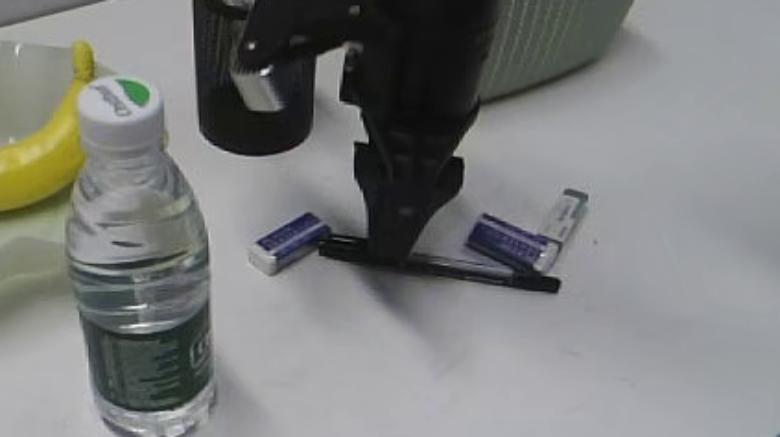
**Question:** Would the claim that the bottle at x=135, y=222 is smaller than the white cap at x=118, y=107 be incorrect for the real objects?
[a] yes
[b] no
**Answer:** [a] yes

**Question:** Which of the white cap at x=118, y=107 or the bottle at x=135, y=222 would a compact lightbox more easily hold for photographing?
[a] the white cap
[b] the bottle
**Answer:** [a] the white cap

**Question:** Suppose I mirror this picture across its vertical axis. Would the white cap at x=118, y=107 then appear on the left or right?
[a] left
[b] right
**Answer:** [b] right

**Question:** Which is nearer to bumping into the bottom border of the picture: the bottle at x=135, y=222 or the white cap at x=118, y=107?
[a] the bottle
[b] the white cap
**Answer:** [a] the bottle

